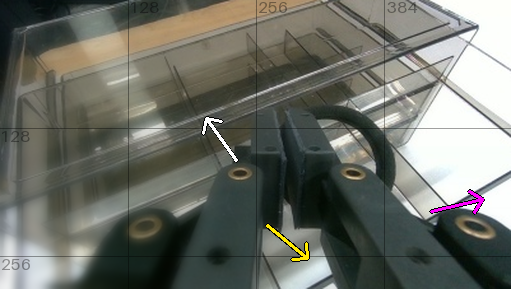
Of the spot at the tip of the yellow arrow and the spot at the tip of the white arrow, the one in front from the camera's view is the spot at the tip of the white arrow.
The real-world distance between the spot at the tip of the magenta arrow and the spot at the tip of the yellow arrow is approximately 13.7 centimetres.
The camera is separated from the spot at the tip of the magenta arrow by 19.8 centimetres.
